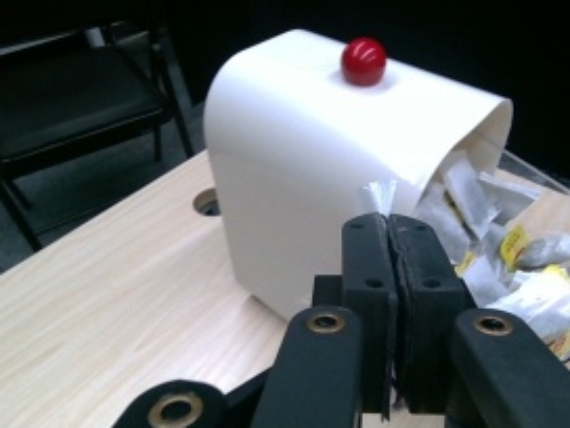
Operator: How far from the camera would you say the red knob near x=363, y=59 is, in inches?
Robot: 9.7 inches
Operator: I'm about to grab the red knob near x=363, y=59. How wide is it, in inches?
Robot: 0.9 inches
